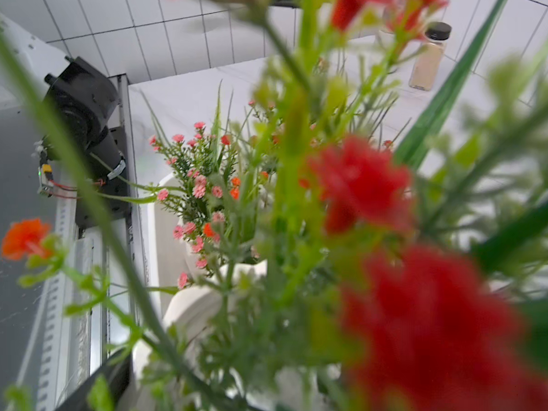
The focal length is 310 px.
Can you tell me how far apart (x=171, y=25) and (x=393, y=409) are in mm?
773

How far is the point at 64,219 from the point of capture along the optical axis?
0.423m

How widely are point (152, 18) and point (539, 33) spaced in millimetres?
755

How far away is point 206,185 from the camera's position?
10.03 inches

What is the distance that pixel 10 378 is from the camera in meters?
0.303

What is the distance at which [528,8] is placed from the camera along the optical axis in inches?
22.09

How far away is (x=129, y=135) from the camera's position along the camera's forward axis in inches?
21.00

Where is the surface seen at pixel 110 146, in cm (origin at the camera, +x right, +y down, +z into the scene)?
(-23.2, -7.8, 42.9)

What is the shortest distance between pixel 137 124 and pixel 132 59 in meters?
0.205

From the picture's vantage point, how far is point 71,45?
0.611 metres

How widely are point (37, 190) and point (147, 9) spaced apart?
0.410m

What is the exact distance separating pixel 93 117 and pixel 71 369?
10.23 inches

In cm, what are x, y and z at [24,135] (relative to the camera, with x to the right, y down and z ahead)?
(-44.9, -11.8, 54.4)

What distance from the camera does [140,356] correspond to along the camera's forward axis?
0.272ft

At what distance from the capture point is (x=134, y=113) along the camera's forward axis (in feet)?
1.930

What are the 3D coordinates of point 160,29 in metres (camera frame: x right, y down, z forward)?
(-0.250, -0.361, 0.656)

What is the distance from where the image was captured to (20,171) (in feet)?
1.584
